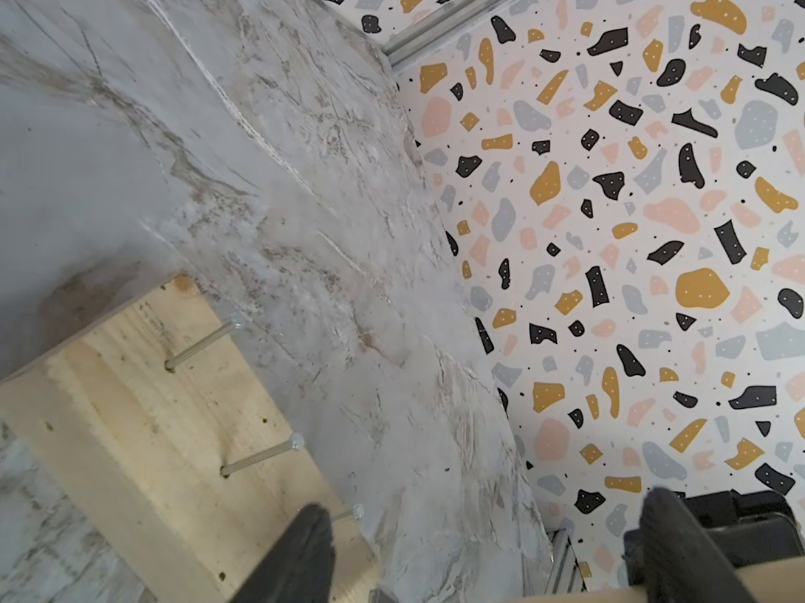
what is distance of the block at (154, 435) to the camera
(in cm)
About 20.8 cm
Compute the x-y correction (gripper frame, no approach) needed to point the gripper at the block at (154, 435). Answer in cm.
13.1 cm to the left / 7.2 cm down
